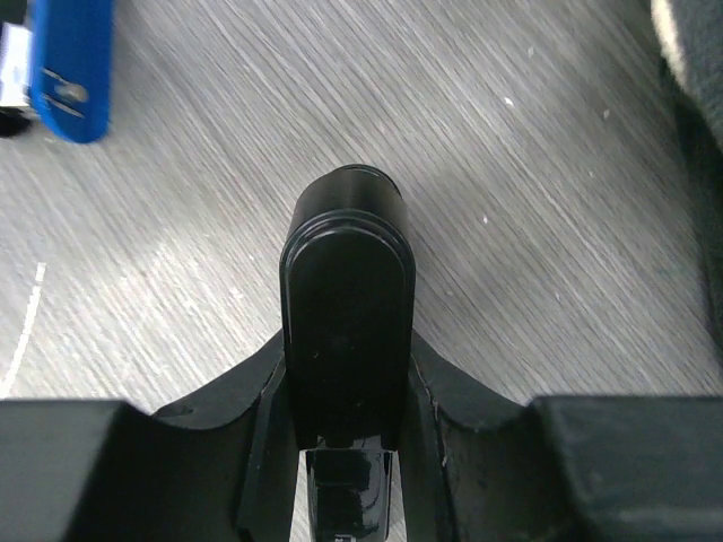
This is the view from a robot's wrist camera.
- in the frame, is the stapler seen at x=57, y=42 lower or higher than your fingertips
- Higher.
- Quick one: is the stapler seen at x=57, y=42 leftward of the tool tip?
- Yes.
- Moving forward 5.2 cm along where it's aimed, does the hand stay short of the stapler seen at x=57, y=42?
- Yes.
